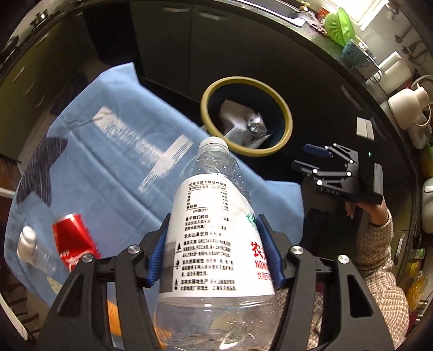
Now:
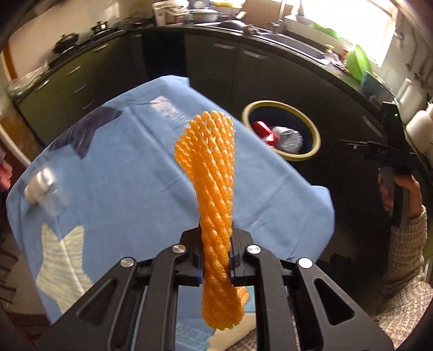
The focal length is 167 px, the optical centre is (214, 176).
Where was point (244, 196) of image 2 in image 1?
hidden
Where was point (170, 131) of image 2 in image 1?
[122, 158]
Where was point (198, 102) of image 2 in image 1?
[146, 107]
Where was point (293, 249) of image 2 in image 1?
hidden
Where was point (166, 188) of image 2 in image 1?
[136, 229]
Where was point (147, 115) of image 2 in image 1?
[93, 139]
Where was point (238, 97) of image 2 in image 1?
[197, 63]
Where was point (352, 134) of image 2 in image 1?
[328, 101]
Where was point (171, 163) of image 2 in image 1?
[133, 200]
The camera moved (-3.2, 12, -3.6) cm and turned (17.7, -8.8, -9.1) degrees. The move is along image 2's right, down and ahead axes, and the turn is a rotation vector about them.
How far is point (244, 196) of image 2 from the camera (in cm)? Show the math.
In image 1: hidden, so can't triangulate
Estimated depth ≈ 25.7 cm
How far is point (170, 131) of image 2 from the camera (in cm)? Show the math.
In image 1: (122, 158)
Lens distortion: too large to triangulate
Estimated depth ≈ 31.8 cm
